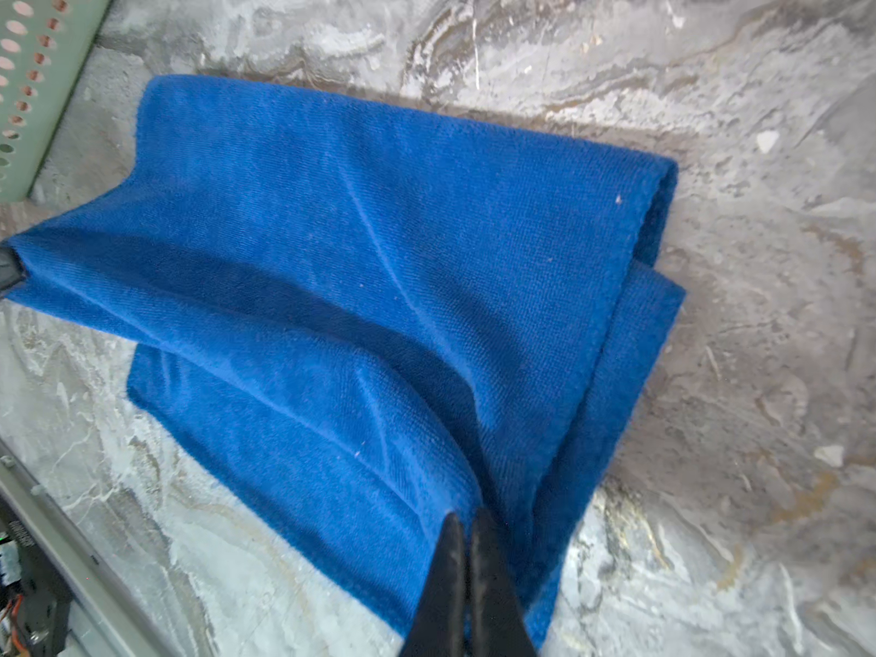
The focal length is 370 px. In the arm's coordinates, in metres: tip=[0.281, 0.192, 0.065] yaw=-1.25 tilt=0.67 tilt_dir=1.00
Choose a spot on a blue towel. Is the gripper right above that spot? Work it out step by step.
Blue towel: at (396, 306)
Spot straight below the gripper: (495, 496)
Offset right in the image ≈ -0.047 m
Offset up in the image ≈ 0.058 m
Image right, in the arm's axes = (cos(yaw), sin(yaw)) = (cos(-1.25), sin(-1.25)) = (0.315, -0.949)
Image up, in the arm's axes = (-sin(yaw), cos(yaw)) = (0.949, 0.315)
Move = offset right · image right + offset up · image up = -0.047 · (0.315, -0.949) + 0.058 · (0.949, 0.315) = (0.040, 0.063) m
New position = tip + move = (0.281, 0.192) + (0.040, 0.063) = (0.321, 0.255) m
Distance to move = √(0.040² + 0.063²) = 0.075 m
Lined up (within 0.02 m)? 0.075 ≥ 0.02, so no
